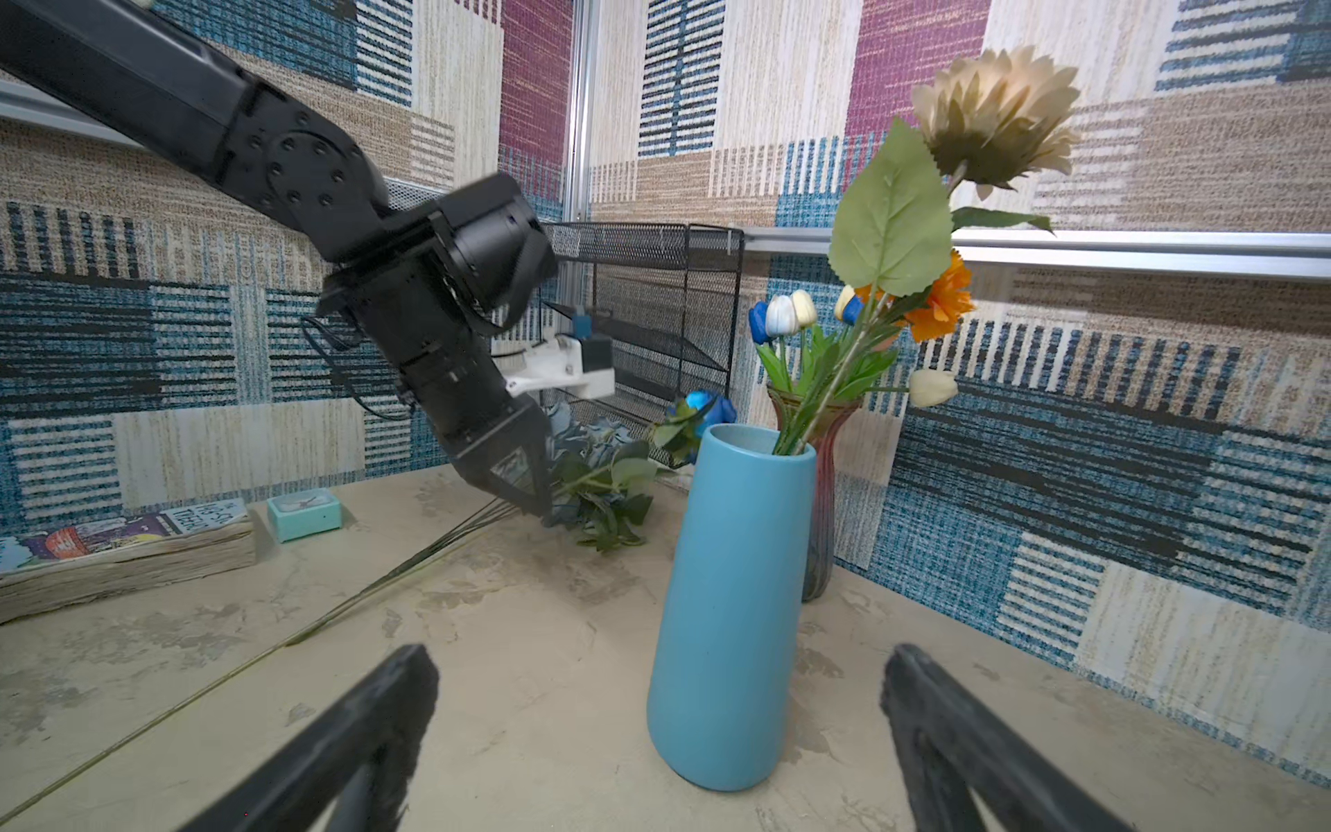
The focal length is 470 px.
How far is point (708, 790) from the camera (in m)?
0.311
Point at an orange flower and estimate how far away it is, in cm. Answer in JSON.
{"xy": [936, 319], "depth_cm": 29.4}
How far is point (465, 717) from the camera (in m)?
0.340
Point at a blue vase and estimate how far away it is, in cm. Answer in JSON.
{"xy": [718, 695], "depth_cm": 29.3}
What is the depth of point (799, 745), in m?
0.351
